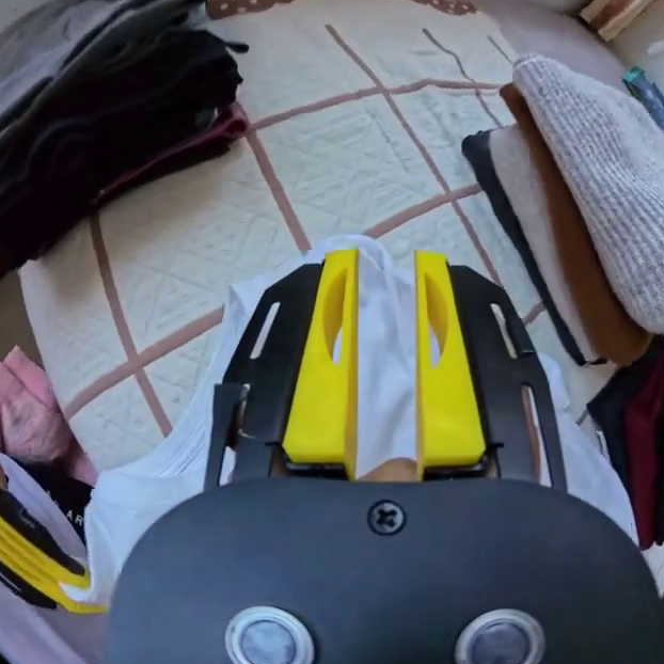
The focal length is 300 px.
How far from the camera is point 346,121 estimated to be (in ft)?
1.112

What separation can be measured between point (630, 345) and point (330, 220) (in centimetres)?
41.9

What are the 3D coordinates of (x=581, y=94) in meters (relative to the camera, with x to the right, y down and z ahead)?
(0.253, -0.249, 0.173)

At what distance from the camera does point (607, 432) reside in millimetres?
330

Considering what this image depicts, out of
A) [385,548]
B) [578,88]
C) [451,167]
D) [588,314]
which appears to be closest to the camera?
[385,548]

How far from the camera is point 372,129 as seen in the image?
0.343 m

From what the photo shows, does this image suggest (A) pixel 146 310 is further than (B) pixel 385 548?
Yes

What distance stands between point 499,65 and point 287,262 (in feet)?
2.057

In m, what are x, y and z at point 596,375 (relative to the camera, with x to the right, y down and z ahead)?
(0.426, 0.087, 0.364)

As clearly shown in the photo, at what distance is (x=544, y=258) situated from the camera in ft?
1.034

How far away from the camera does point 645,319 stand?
0.689ft

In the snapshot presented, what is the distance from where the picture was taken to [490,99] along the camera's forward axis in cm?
38.1

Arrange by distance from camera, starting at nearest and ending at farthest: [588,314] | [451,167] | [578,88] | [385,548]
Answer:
[385,548] < [578,88] < [588,314] < [451,167]

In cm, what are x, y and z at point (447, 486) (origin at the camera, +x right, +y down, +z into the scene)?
(2.1, 3.1, 5.2)

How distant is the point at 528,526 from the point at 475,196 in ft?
1.379

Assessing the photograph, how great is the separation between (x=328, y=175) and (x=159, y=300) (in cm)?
23.6

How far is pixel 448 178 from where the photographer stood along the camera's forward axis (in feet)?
1.156

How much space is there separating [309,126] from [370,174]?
0.107 m

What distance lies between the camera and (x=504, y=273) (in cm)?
35.1

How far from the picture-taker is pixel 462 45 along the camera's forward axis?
39.1cm

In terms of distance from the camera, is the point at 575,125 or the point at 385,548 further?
the point at 575,125

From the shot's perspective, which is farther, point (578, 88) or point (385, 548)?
point (578, 88)

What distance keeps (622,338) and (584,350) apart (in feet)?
0.229
